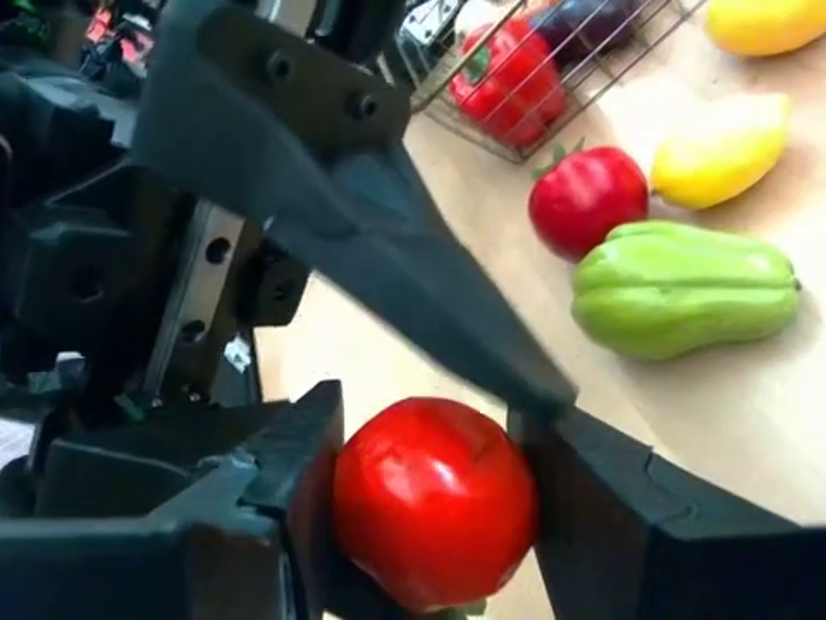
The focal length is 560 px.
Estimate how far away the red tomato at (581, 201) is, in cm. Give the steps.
Actual span ≈ 6.9 cm
Edges: (535, 231), (638, 165)
Apparent span = sqrt((638 - 535)^2 + (231 - 165)^2) = 122 px
Distance = focal length * actual span / apparent span = 560 * 6.9 / 122 = 31.7 cm
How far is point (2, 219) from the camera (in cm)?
11.0
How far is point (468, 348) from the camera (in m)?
0.085
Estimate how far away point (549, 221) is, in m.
0.342
